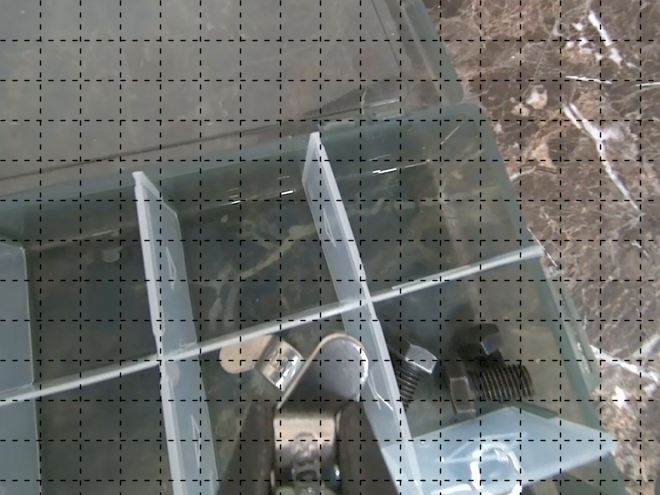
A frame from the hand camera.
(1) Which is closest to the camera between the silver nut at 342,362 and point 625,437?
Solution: silver nut at 342,362
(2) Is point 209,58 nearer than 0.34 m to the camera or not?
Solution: Yes
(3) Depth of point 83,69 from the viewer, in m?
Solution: 0.187
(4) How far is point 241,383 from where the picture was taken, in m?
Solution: 0.173
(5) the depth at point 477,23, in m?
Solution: 0.230
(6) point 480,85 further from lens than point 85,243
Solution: Yes
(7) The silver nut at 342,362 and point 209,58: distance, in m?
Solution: 0.184
